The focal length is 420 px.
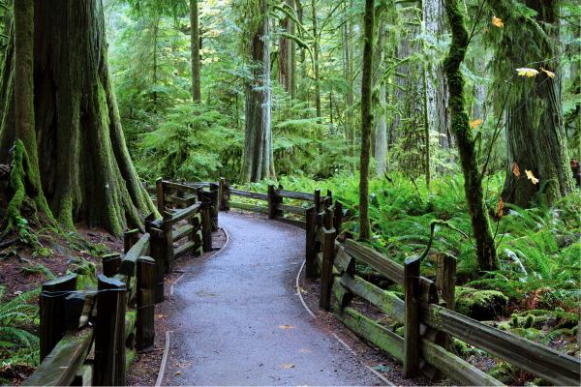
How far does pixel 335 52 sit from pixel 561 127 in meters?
26.8

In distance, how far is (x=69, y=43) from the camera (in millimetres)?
8523

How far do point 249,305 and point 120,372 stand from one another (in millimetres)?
3070

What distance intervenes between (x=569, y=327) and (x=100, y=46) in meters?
9.82

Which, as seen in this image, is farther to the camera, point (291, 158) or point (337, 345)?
point (291, 158)

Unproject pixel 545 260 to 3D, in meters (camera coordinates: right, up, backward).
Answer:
(3.63, -0.96, -5.94)

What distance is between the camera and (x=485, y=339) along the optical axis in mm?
3211

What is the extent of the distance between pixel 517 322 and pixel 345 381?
211 cm

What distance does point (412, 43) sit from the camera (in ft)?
33.9

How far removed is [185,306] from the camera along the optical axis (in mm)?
6359

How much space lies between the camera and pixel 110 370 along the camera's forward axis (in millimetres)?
3025

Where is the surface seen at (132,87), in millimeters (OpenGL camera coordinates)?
(-8733, 5849, -23016)

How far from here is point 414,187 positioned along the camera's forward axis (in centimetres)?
1159

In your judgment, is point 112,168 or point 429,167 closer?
point 112,168

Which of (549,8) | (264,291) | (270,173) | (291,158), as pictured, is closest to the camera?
(264,291)

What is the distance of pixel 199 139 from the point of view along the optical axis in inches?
754

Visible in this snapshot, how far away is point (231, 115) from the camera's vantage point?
24.4 meters

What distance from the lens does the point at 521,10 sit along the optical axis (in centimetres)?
604

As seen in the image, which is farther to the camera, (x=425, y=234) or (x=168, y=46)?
(x=168, y=46)

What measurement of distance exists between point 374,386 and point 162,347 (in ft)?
8.07

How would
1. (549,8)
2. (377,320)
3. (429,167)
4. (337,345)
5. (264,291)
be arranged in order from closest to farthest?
(337,345), (377,320), (264,291), (549,8), (429,167)

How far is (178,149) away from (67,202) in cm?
1119

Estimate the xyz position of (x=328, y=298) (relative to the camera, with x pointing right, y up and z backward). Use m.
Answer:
(0.59, -1.61, -6.39)
